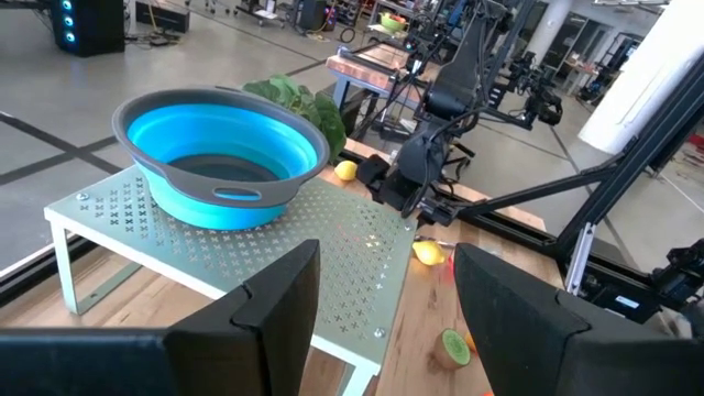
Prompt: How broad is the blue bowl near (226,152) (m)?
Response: approximately 0.166 m

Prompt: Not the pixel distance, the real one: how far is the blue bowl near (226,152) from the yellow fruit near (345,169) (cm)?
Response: approximately 37.3 cm

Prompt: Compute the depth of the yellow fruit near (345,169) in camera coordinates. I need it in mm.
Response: approximately 777 mm

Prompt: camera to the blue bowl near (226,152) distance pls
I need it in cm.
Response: approximately 43.0 cm

